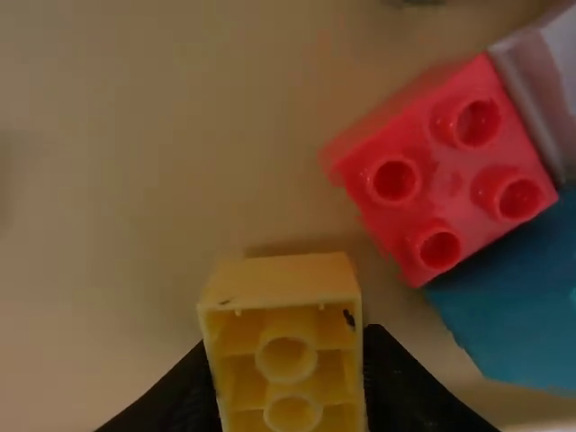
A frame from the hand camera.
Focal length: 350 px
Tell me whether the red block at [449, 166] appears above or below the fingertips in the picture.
above
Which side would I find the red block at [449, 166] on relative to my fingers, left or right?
right
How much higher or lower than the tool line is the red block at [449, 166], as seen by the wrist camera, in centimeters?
up by 5 cm
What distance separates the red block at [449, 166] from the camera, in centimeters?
6 cm
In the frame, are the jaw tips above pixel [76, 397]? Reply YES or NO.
YES
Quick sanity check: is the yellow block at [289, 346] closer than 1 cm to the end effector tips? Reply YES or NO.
NO
